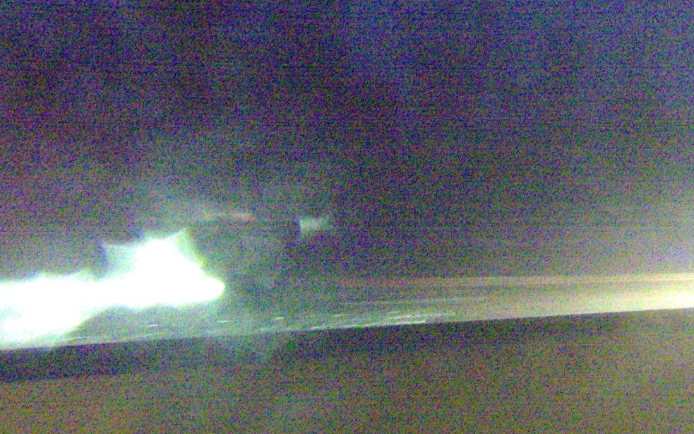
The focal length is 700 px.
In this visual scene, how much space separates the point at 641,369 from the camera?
12.2 ft

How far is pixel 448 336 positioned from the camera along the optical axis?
406cm

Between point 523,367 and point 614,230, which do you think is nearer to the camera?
point 523,367

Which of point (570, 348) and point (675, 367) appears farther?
point (675, 367)

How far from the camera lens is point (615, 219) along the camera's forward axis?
67.0 meters

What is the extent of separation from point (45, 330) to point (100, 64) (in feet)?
260

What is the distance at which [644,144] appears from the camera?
210ft

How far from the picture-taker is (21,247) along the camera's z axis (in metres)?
40.9

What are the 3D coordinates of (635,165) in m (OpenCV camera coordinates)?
(28.38, -4.99, 64.90)

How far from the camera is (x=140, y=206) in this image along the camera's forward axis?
145 ft

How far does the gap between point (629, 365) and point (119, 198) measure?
1728 inches

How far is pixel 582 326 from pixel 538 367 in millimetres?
831

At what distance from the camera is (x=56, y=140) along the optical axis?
41.9 metres

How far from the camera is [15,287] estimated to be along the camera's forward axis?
19.8 meters

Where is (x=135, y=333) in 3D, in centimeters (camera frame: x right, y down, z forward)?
(-130, 72, 475)

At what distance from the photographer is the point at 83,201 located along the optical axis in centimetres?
4307

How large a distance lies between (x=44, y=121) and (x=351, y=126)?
18.1 m

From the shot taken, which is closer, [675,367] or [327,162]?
[675,367]

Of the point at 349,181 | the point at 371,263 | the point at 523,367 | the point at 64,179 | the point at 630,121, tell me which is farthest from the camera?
the point at 630,121

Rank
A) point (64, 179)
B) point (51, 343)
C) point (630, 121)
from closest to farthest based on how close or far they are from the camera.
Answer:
point (51, 343), point (64, 179), point (630, 121)

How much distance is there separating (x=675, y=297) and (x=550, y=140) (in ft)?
208

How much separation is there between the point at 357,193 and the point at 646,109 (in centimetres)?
3214

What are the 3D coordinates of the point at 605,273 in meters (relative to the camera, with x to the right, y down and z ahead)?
(10.31, 2.18, 26.50)
